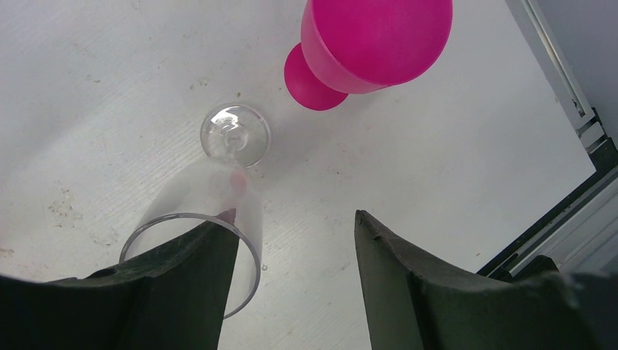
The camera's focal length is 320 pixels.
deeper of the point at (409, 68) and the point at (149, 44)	The point at (149, 44)
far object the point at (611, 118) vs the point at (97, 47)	The point at (611, 118)
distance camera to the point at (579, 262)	0.417 m
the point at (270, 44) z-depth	0.319 m
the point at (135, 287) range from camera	0.061 m
